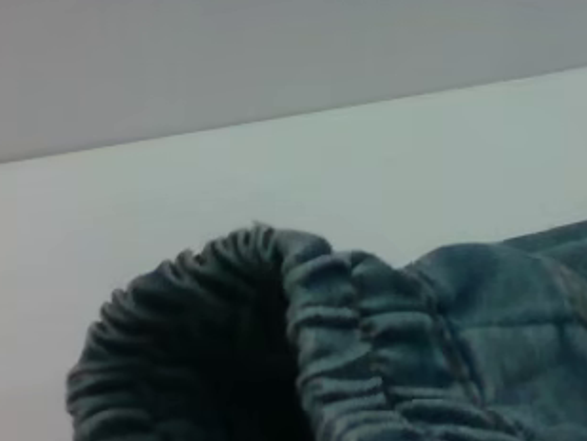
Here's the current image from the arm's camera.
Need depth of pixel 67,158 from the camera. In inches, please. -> Approx. 15.8 in
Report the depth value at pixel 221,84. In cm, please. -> Approx. 42.4 cm
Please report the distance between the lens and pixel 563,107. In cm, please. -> Approx. 48.3 cm
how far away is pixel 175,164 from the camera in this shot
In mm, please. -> Approx. 406 mm
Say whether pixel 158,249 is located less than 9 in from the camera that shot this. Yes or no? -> No
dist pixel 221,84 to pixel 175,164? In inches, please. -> Approx. 1.5 in
